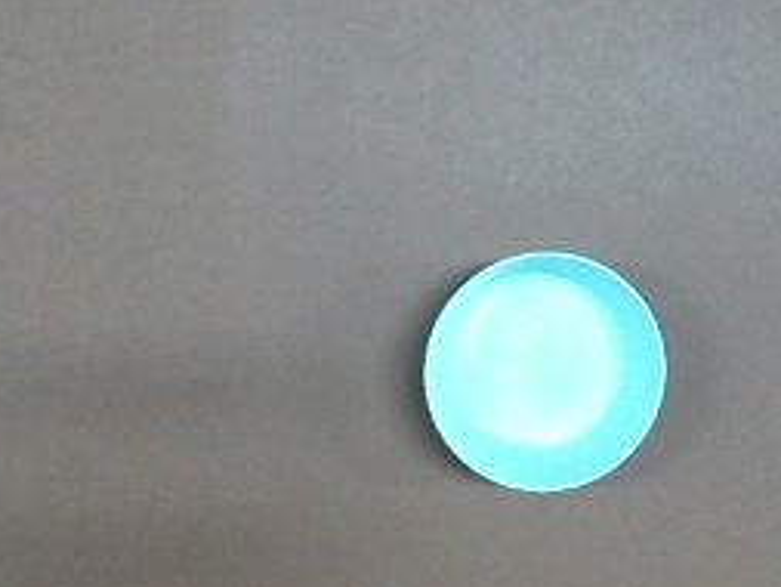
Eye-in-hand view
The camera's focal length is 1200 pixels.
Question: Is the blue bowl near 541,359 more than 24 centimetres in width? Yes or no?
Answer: No

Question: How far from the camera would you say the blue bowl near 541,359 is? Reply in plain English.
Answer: The scene depth at the blue bowl near 541,359 is 62.2 centimetres.

